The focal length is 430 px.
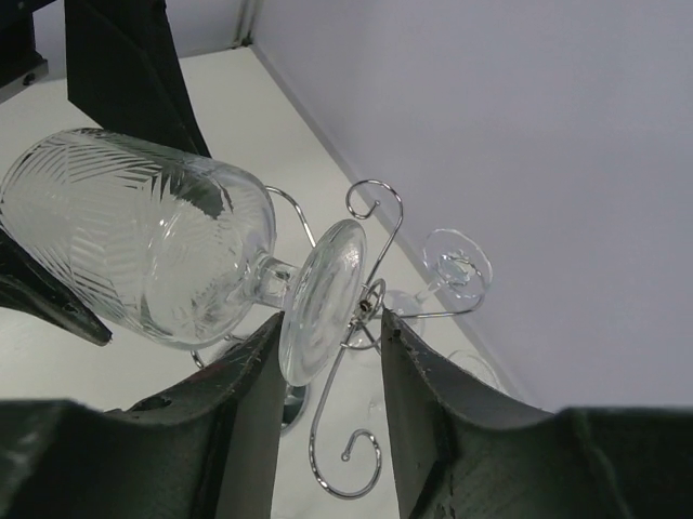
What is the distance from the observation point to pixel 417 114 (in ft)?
2.253

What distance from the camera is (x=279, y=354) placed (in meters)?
0.123

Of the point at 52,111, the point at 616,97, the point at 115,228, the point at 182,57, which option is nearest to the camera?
the point at 115,228

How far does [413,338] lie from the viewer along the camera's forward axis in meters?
0.112

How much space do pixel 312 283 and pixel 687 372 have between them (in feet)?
2.153

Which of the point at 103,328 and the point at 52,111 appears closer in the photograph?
the point at 103,328

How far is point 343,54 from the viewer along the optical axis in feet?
2.431

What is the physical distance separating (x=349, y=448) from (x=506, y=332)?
34.8 cm

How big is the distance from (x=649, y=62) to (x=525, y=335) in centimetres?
43.6

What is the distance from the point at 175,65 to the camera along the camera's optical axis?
6.22 inches

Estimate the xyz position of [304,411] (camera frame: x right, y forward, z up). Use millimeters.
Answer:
(-59, 601, -211)

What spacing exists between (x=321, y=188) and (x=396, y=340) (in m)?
0.692

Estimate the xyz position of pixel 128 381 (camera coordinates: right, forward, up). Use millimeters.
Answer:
(-274, 529, -149)

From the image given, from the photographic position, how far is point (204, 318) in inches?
5.46

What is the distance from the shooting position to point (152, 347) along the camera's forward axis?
0.556 meters

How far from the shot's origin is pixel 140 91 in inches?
6.28

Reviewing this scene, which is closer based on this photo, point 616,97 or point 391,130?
point 616,97
